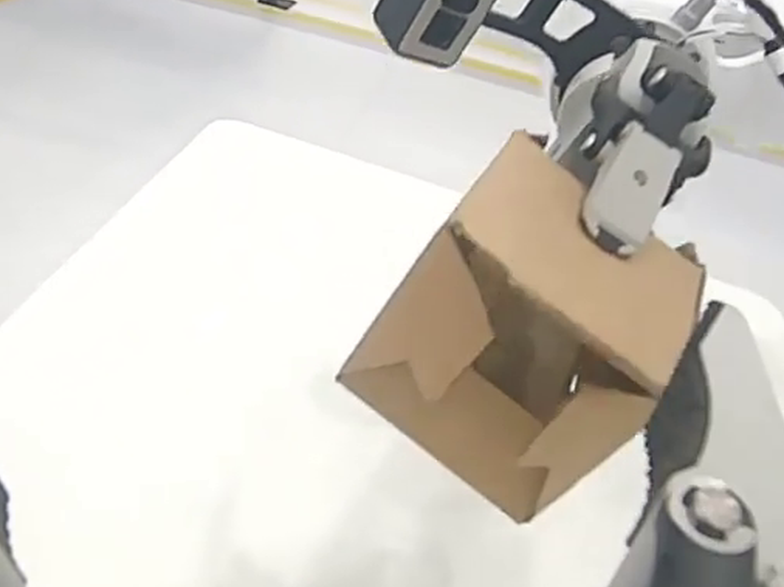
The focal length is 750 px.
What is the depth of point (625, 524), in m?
0.44
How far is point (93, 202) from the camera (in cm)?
171.7
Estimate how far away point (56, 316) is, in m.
0.48
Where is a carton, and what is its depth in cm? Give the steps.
Location: (518, 352)
Edges: (440, 462), (602, 246)
Size in pixels = √((602 - 440)² + (462 - 246)²) = 270 px
Actual size ≈ 8.9 cm
Distance from the camera = focal length · actual size / size in pixels = 750 · 8.9 / 270 = 24.7 cm
